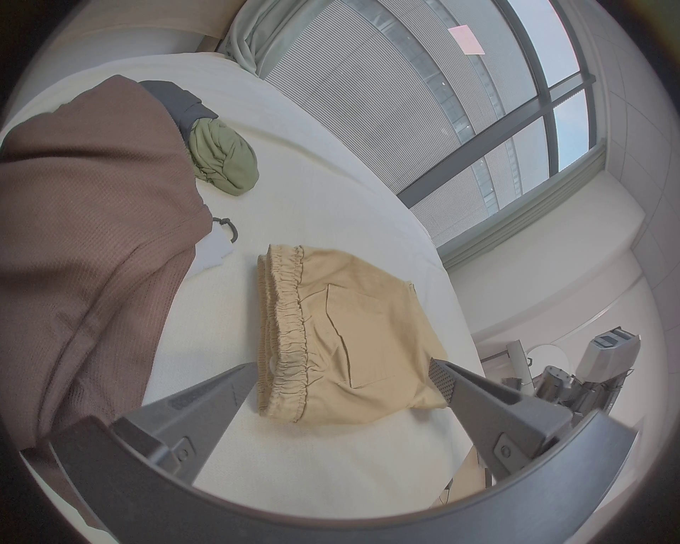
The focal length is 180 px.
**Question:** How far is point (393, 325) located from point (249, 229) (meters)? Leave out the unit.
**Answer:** 0.271

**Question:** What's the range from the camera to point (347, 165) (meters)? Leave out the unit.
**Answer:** 0.686

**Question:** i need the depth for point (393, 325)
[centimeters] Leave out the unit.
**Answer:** 30.9

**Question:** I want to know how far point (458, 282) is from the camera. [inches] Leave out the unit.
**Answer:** 73.6

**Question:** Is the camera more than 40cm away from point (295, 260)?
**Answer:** No.

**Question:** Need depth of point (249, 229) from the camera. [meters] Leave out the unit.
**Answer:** 0.208

